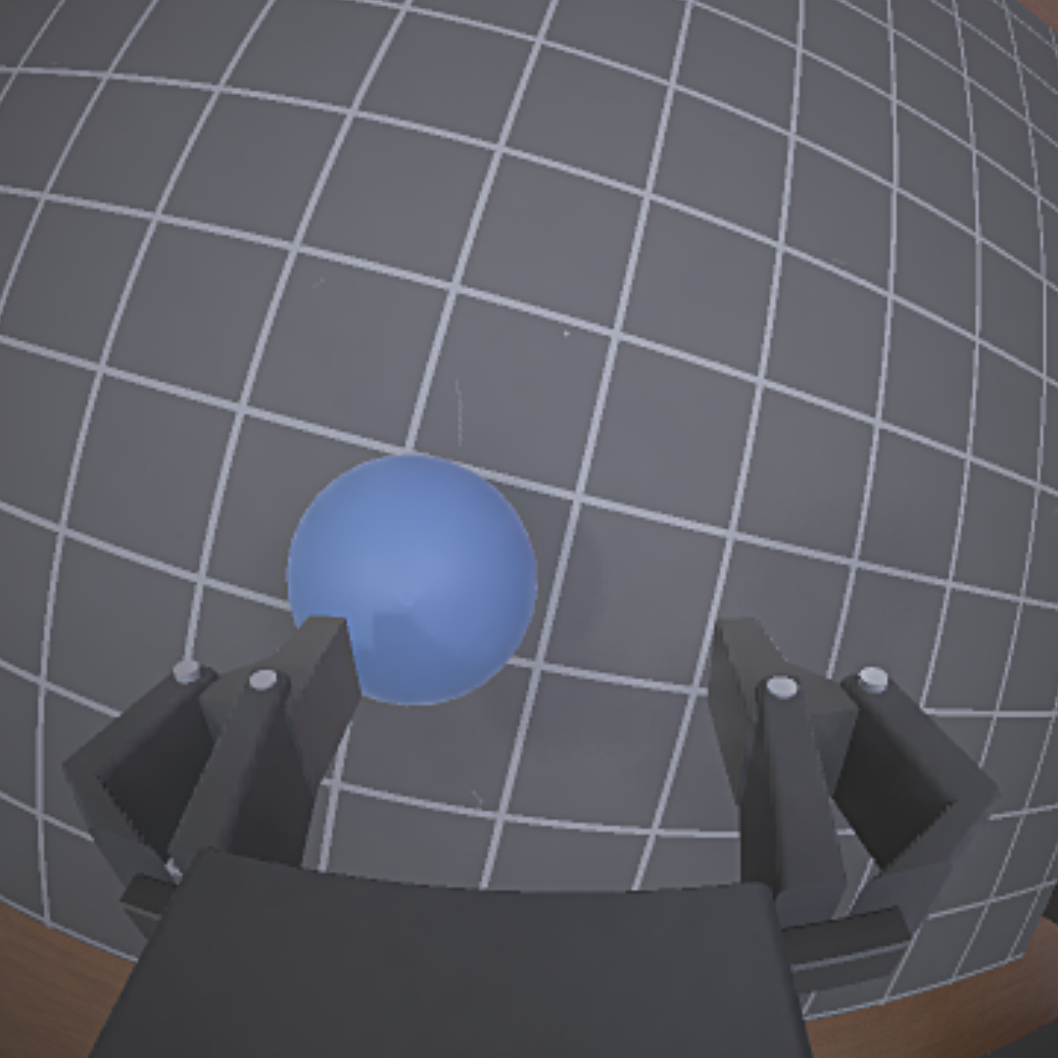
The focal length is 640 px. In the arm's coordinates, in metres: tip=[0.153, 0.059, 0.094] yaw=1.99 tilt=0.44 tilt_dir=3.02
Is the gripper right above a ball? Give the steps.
Ball: at (415, 577)
Where the gripper would land: (506, 631)
Gap right in the image ≈ -0.020 m
Gap up in the image ≈ 0.014 m
Image right, in the arm's axes = (cos(yaw), sin(yaw)) = (cos(1.99), sin(1.99)) = (-0.407, 0.913)
Image up, in the arm's axes = (-sin(yaw), cos(yaw)) = (-0.913, -0.407)
Move = gap right * image right + gap up * image up = -0.020 * (-0.407, 0.913) + 0.014 * (-0.913, -0.407) = (-0.005, -0.024) m
New position = tip + move = (0.153, 0.059) + (-0.005, -0.024) = (0.148, 0.035) m
Distance to move = sqrt((-0.005)^2 + (-0.024)^2) = 0.025 m
Lined up (within 0.02 m)? 0.025 >= 0.02, so no
